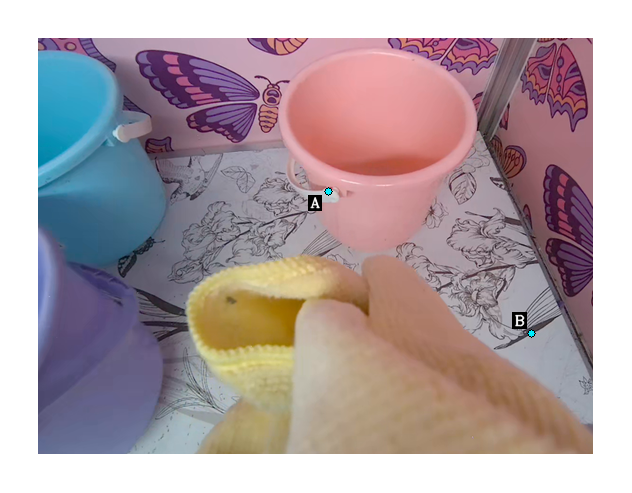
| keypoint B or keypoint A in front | keypoint A |
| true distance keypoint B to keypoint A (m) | 0.320 |
